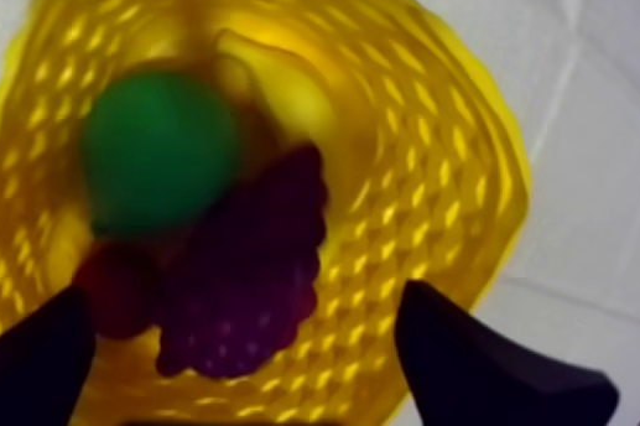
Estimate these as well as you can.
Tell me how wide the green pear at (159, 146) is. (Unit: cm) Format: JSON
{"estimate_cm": 6.2}
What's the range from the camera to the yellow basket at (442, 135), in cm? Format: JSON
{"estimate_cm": 19.0}
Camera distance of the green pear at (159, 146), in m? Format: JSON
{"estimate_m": 0.172}
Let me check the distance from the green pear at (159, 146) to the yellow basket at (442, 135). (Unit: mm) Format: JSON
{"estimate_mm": 114}
